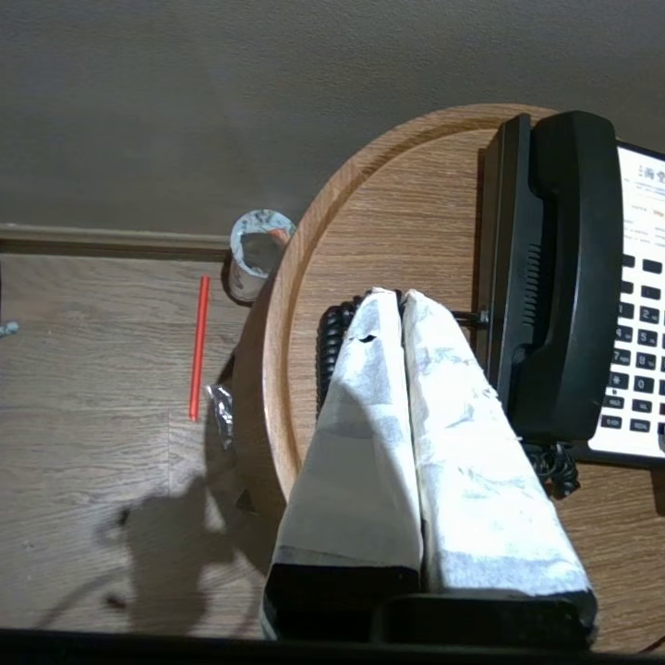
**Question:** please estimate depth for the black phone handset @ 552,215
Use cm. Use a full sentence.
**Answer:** From the viewpoint of this photo, the black phone handset @ 552,215 is 35.8 cm away.

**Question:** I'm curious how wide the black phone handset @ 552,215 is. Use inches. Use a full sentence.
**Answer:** The black phone handset @ 552,215 measures 3.3 in across.

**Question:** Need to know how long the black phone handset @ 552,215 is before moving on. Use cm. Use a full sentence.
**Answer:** End to end, the black phone handset @ 552,215 spans about 20.4 cm.

